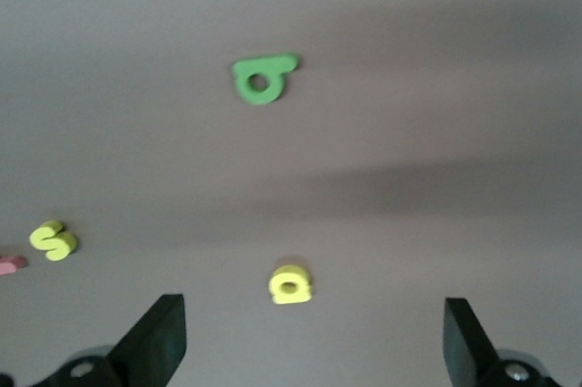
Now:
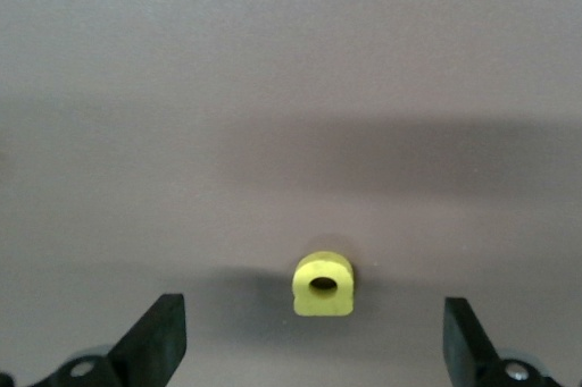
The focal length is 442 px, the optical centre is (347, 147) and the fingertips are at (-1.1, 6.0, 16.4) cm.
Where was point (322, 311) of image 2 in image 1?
[291, 300]
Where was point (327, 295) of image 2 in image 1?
[293, 291]
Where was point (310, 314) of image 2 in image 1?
[283, 303]
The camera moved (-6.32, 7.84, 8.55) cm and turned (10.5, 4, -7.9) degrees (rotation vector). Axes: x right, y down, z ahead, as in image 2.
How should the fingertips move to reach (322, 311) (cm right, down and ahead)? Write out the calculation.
Same point in image 1: (291, 300)
Lens distortion: small
Without the rotation = (291, 300) rotated by (-10.5, -4, 7.9) degrees = (225, 388)
Disparity in x = 225 - 322 = -97 px
Pixels from centre = 225 - 347 = -122 px
Depth = (focal length * move right - pixels from centre * move ahead) / disparity = (442 * (-6.32) - (-122) * 8.55) / (-97) = (-2793.44 - (-1043.1)) / (-97) = -1750.34 / (-97) = 18.0 cm
Right of the camera = (x - centre x) * depth / focal length = (322 - 347) * 18.0 / 442 = -1.0 cm
Down from the camera = (y - centre y) * depth / focal length = (311 - 147) * 18.0 / 442 = 6.7 cm
From the fingertips = (right, down, depth) - fingertips = (-1.0, 6.7, 18.0) - (-1.1, 6.0, 16.4) = (0.1, 0.7, 1.6) cm
Would the fingertips close on that exact spot? no
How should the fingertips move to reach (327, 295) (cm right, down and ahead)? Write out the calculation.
Same point in image 1: (293, 291)
Lens distortion: small
Without the rotation = (293, 291) rotated by (-10.5, -4, 7.9) degrees = (228, 378)
Disparity in x = 228 - 327 = -99 px
Pixels from centre = 228 - 347 = -119 px
Depth = (focal length * move right - pixels from centre * move ahead) / disparity = (442 * (-6.32) - (-119) * 8.55) / (-99) = (-2793.44 - (-1017.45)) / (-99) = -1775.99 / (-99) = 17.9 cm
Right of the camera = (x - centre x) * depth / focal length = (327 - 347) * 17.9 / 442 = -0.8 cm
Down from the camera = (y - centre y) * depth / focal length = (295 - 147) * 17.9 / 442 = 6.0 cm
From the fingertips = (right, down, depth) - fingertips = (-0.8, 6.0, 17.9) - (-1.1, 6.0, 16.4) = (0.3, 0.0, 1.5) cm
Would the fingertips close on that exact spot? maybe
